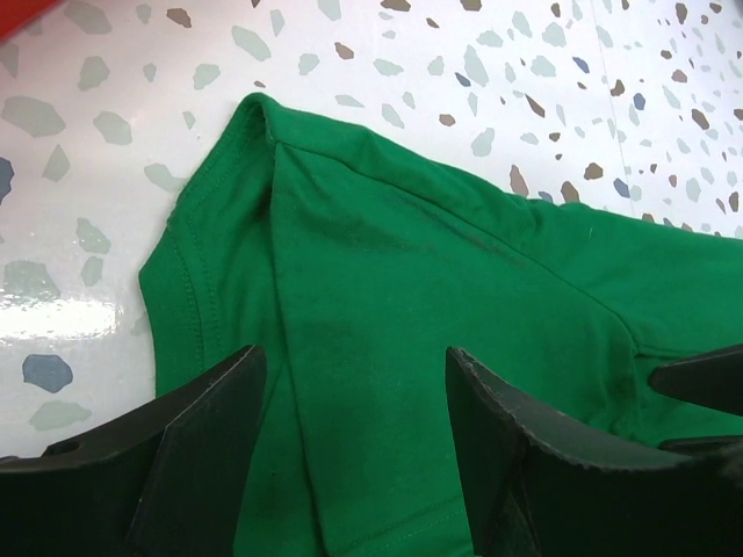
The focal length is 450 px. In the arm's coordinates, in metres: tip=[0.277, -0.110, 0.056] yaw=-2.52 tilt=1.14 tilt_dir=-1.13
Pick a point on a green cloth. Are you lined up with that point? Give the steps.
Green cloth: at (326, 246)
Going straight down, the gripper lands at: (320, 366)
Offset right in the image: about 0.000 m
Offset up in the image: about 0.049 m
Image right, in the arm's axes = (cos(yaw), sin(yaw)) = (cos(-2.52), sin(-2.52)) = (-0.813, -0.582)
Image up, in the arm's axes = (-sin(yaw), cos(yaw)) = (0.582, -0.813)
Move = offset right * image right + offset up * image up = 0.000 * (-0.813, -0.582) + 0.049 * (0.582, -0.813) = (0.029, -0.040) m
New position = tip + move = (0.277, -0.110) + (0.029, -0.040) = (0.306, -0.150) m
Length of the move = sqrt(0.029^2 + (-0.040)^2) = 0.049 m
Lined up (within 0.02 m)? 0.049 >= 0.02, so no
